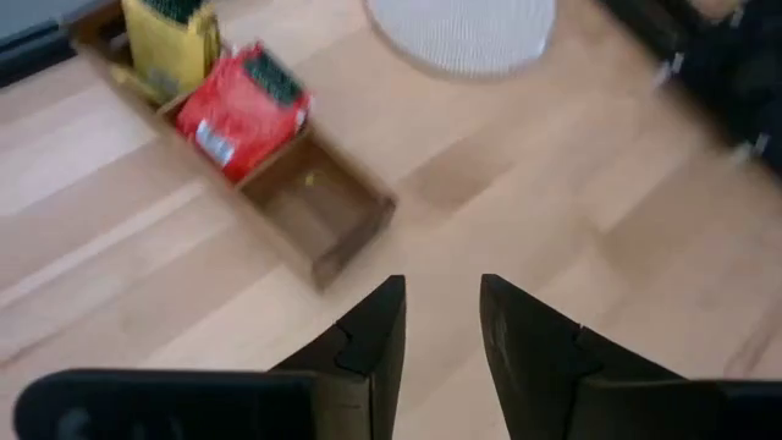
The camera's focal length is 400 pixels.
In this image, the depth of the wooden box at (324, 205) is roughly 30 centimetres.
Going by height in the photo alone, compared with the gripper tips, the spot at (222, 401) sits lower.
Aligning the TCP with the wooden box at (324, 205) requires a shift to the left.
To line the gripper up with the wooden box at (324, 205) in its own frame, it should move 6 centimetres left and 4 centimetres down.
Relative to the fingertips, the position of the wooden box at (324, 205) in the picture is higher.
